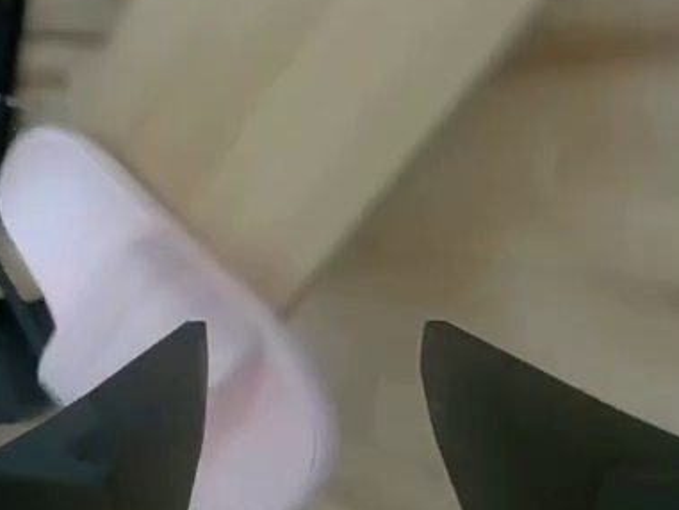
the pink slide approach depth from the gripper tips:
132 millimeters
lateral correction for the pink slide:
Left
